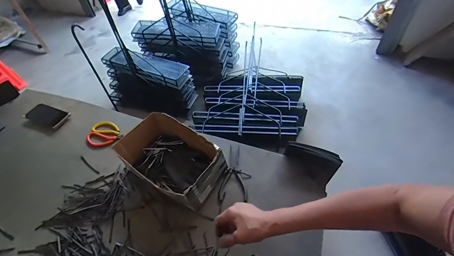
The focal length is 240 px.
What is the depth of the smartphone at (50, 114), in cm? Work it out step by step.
Edges: (23, 116), (70, 113)
Physical span parallel to the image plane ≈ 17.7 cm
Span in the image = √((70 - 23)² + (116 - 113)²) = 47 px
Distance = focal length × physical span / span in the image = 240 × 17.7 / 47 = 90.4 cm
